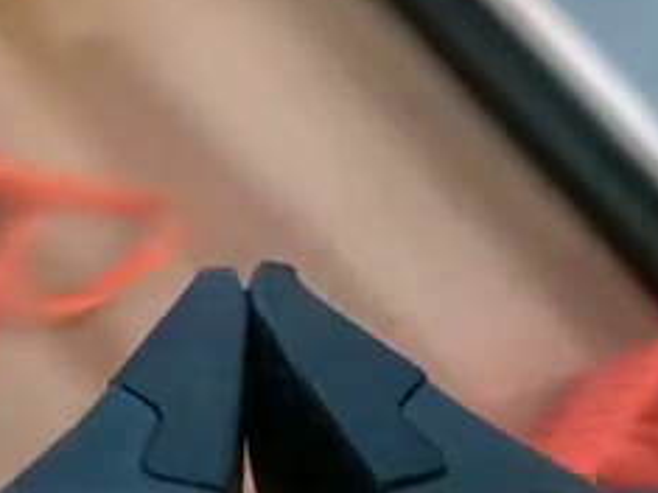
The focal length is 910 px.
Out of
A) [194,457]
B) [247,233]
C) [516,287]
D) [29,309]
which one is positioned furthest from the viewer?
[516,287]

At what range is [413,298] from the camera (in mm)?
271

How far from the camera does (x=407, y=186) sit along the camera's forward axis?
27.5cm

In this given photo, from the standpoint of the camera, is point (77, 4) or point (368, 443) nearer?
point (368, 443)

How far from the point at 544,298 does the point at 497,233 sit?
2.3 centimetres

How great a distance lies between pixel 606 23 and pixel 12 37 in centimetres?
119.7

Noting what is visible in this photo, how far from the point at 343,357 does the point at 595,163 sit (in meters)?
0.211

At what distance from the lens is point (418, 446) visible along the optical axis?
6.8 cm

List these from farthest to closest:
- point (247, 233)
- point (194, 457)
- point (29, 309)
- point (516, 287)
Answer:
point (516, 287) > point (247, 233) > point (29, 309) > point (194, 457)

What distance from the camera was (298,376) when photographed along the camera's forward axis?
0.079 meters

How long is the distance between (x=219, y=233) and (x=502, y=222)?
3.34 inches

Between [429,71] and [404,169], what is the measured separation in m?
0.032

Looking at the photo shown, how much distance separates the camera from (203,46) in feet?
0.857

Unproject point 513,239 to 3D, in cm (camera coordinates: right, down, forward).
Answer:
(5.2, -0.3, 28.2)

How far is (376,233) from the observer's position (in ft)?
0.886

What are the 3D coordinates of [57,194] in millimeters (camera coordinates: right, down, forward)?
(-74, -14, 240)

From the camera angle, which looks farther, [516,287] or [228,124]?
[516,287]

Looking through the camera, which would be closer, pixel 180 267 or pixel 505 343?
pixel 180 267

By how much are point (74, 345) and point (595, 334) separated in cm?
15.0

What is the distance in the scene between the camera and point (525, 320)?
0.280m

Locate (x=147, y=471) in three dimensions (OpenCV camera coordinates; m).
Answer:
(-0.012, 0.015, 0.061)

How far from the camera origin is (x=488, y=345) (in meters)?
0.276

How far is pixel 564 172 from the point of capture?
280mm
